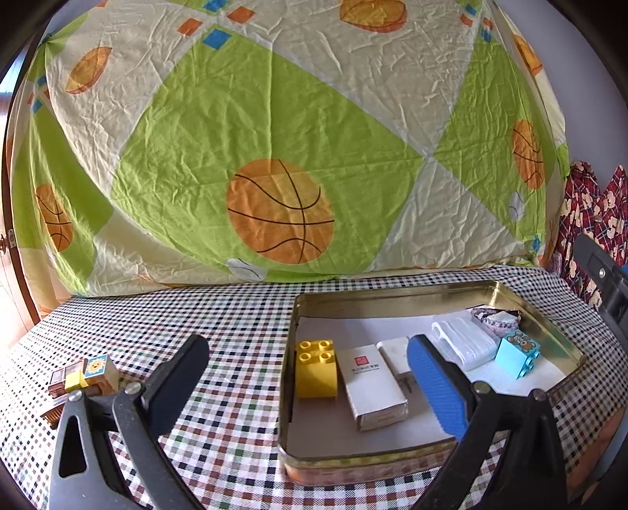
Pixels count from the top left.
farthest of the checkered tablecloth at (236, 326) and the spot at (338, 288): The spot at (338, 288).
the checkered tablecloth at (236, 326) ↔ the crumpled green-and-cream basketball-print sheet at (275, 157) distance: 9 inches.
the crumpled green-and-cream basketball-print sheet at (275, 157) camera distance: 12 inches.
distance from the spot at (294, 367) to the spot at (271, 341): 4 inches.
